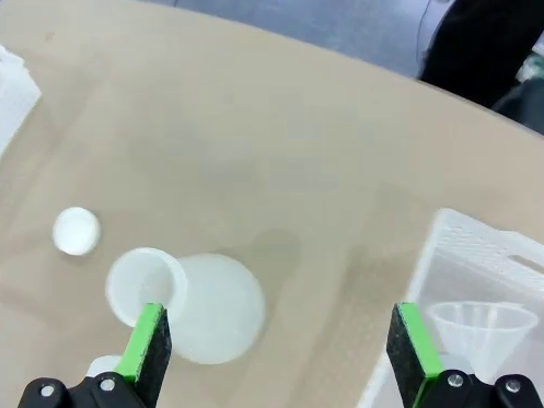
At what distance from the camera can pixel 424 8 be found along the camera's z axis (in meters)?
1.510

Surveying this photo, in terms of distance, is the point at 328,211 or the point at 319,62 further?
the point at 319,62

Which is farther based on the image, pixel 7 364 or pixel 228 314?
pixel 7 364

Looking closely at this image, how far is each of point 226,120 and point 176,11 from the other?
207 millimetres

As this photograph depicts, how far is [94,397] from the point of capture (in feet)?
0.292

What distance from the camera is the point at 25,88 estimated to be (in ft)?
1.473

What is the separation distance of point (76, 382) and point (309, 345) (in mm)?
254

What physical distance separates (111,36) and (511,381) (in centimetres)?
58.9

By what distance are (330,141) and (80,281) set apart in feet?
1.030

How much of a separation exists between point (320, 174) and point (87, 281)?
0.278 metres

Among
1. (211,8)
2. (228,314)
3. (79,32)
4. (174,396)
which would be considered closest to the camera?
(228,314)

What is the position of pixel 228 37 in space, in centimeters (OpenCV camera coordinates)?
(-5.6, -21.4, 47.9)

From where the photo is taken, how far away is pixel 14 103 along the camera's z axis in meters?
0.444

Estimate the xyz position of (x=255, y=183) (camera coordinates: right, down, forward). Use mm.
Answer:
(-17, -22, 412)

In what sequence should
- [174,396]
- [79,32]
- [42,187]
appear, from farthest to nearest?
[79,32]
[42,187]
[174,396]

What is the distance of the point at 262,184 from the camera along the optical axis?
411 millimetres

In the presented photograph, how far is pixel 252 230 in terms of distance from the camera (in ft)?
1.300

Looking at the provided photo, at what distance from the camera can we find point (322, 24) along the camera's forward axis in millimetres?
1519

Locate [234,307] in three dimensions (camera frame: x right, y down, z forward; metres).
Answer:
(-0.030, 0.083, 0.310)

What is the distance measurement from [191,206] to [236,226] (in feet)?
0.182

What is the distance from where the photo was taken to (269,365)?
1.160ft

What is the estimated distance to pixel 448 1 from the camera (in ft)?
4.960

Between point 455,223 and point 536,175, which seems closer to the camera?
point 455,223
